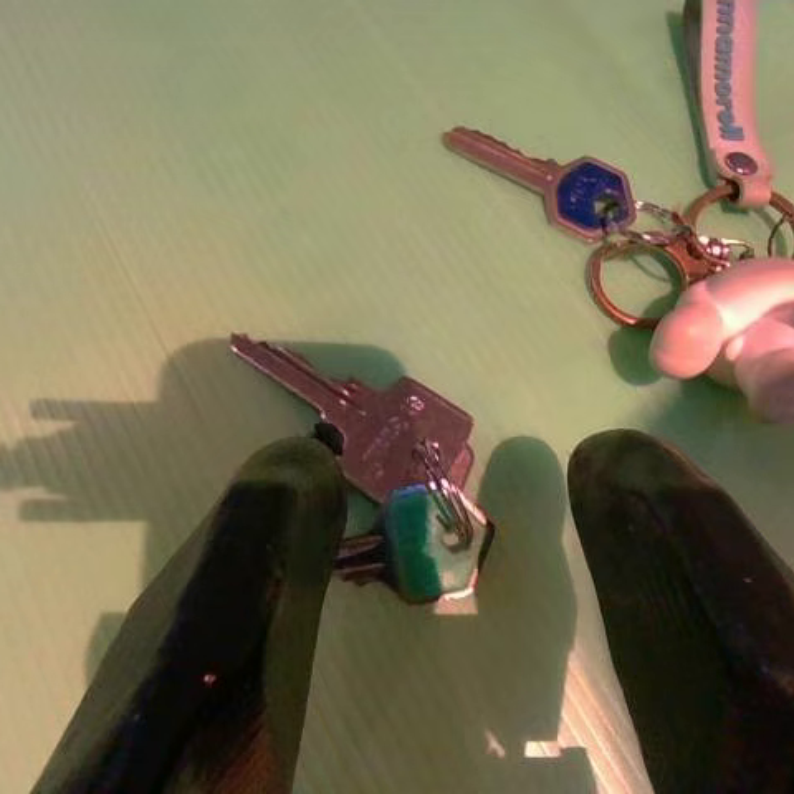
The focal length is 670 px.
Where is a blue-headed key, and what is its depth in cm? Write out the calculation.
Position in the image: (588, 194)
Opposite edges: (452, 130), (632, 220)
Size in the image = sqrt((632 - 452)**2 + (220 - 130)**2) = 201 px
True size ~ 5.0 cm
Distance from the camera = focal length * true size / size in the image = 670 * 5.0 / 201 = 16.7 cm
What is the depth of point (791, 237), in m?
0.169
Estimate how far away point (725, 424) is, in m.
0.147
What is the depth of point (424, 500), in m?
0.128
